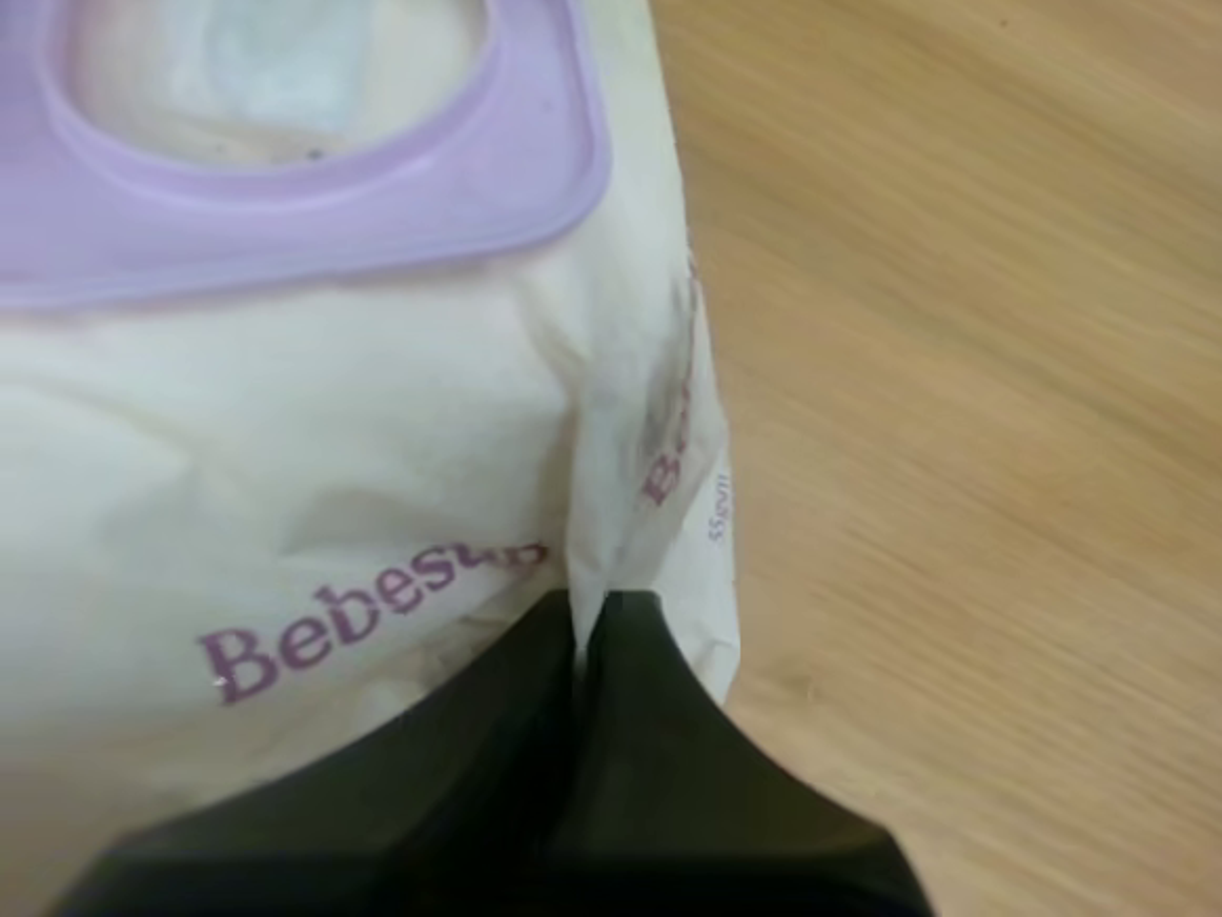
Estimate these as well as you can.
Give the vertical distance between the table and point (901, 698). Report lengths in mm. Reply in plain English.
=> Relative to the table, the height of point (901, 698) is 0 millimeters.
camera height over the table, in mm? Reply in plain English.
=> The lens's height over the table is 154 millimeters.
